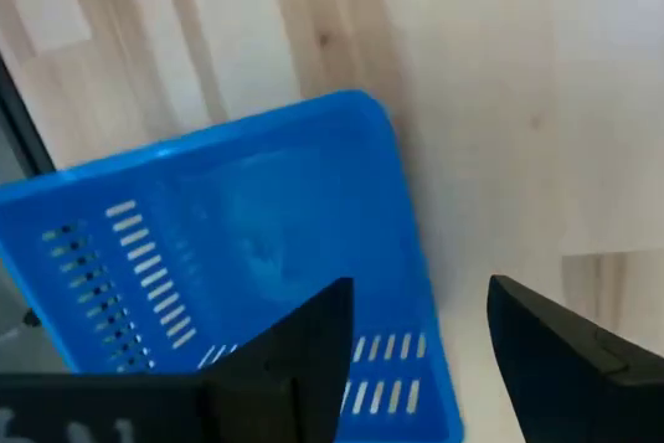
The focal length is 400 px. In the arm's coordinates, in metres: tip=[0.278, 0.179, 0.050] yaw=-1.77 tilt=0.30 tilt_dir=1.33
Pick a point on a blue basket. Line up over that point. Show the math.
Blue basket: pixel (169, 243)
Where the gripper would land: (450, 225)
Offset right in the image: about -0.127 m
Offset up in the image: about -0.017 m
Image right, in the arm's axes = (cos(yaw), sin(yaw)) = (cos(-1.77), sin(-1.77)) = (-0.198, -0.980)
Image up, in the arm's axes = (-sin(yaw), cos(yaw)) = (0.980, -0.198)
Move = offset right * image right + offset up * image up = -0.127 * (-0.198, -0.980) + (-0.017) * (0.980, -0.198) = (0.008, 0.128) m
Goal = tip + move = (0.278, 0.179) + (0.008, 0.128) = (0.286, 0.307) m
Distance to move = sqrt(0.008^2 + 0.128^2) = 0.128 m
Lined up to begin with (within 0.02 m)? 0.128 >= 0.02, so no
